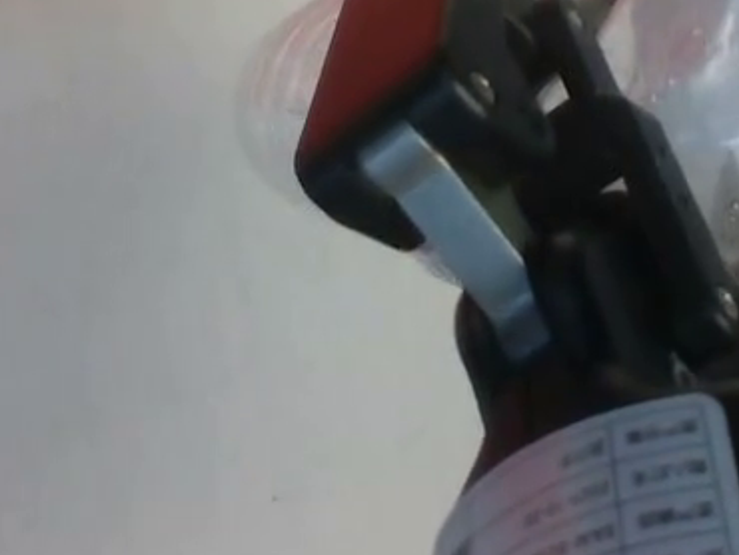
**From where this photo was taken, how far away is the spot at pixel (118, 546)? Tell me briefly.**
From where the picture was taken, the spot at pixel (118, 546) is about 60.5 centimeters away.

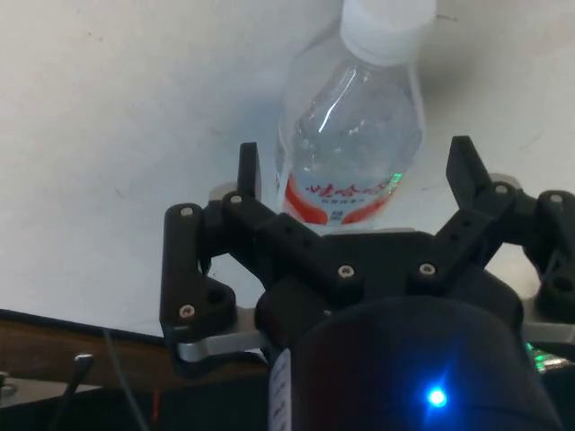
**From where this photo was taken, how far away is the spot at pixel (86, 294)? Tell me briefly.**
From where the picture was taken, the spot at pixel (86, 294) is about 54.7 centimeters away.

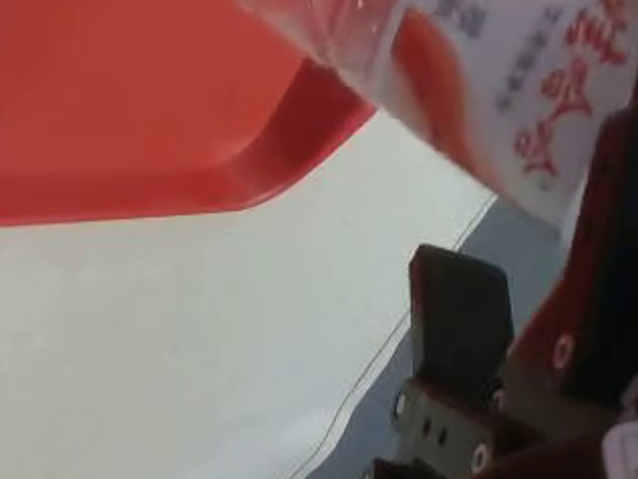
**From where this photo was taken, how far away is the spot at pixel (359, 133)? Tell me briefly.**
From where the picture was taken, the spot at pixel (359, 133) is about 50.7 centimeters away.

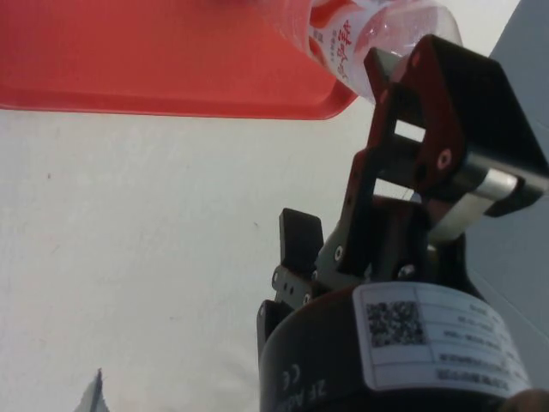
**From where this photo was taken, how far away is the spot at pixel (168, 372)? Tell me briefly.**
From where the picture was taken, the spot at pixel (168, 372) is about 72.8 centimeters away.

